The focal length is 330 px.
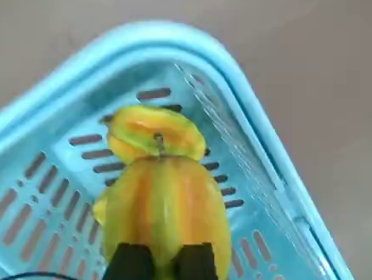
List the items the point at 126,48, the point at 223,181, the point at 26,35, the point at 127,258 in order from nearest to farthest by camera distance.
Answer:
the point at 127,258, the point at 126,48, the point at 26,35, the point at 223,181

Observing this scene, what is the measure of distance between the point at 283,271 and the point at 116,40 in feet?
0.961

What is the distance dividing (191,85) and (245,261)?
0.220 meters

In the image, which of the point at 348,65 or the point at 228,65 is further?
the point at 348,65

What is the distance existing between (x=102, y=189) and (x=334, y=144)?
0.296 meters

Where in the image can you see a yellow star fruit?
(163, 217)

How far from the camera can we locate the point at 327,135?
1.348 ft

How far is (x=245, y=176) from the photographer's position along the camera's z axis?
0.409 m

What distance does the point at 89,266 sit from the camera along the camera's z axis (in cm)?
31.9

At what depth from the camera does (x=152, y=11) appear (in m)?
0.338

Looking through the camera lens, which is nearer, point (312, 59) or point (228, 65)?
point (228, 65)

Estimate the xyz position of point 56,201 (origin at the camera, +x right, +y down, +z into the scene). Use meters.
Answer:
(-0.130, 0.062, 0.326)

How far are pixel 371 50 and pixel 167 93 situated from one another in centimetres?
23.8

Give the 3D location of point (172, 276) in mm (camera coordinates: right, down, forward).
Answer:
(-6, 57, 135)

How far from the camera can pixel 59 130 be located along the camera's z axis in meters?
0.361

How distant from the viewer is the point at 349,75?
0.386 m

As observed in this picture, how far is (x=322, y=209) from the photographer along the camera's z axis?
45.1 centimetres

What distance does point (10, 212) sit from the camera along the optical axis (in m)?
0.265
